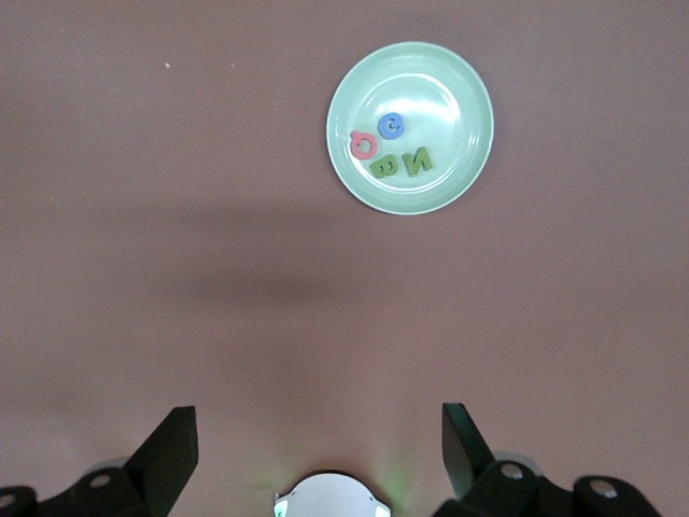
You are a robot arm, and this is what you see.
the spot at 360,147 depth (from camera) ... 0.521 m
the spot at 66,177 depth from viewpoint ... 0.558 m
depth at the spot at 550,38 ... 0.480 m
